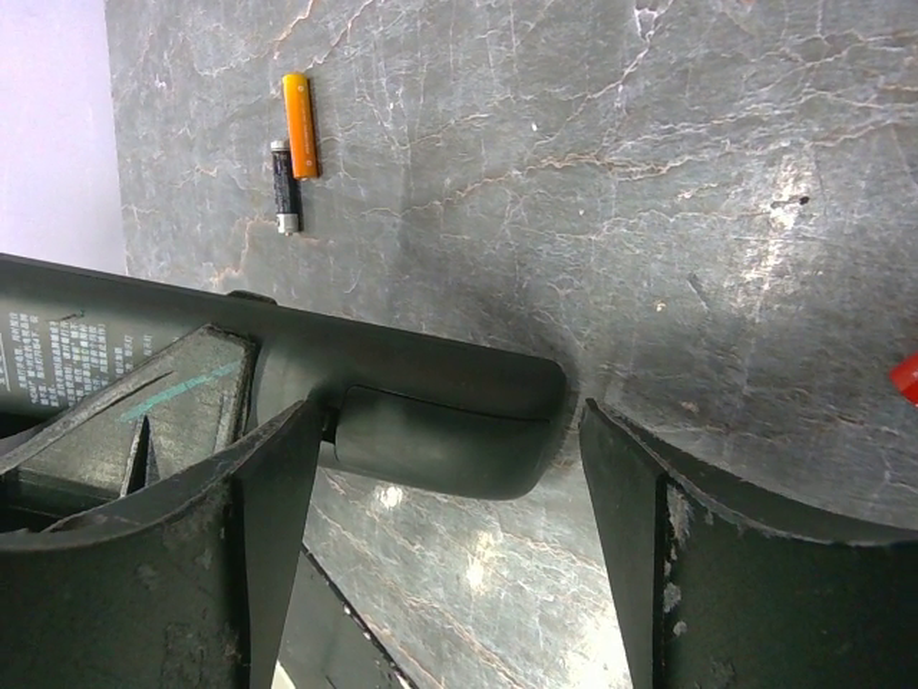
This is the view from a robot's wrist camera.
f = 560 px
How far are the fingers' ends from the orange battery? Give it in inches. No need to be exact. Number only.
Answer: 6
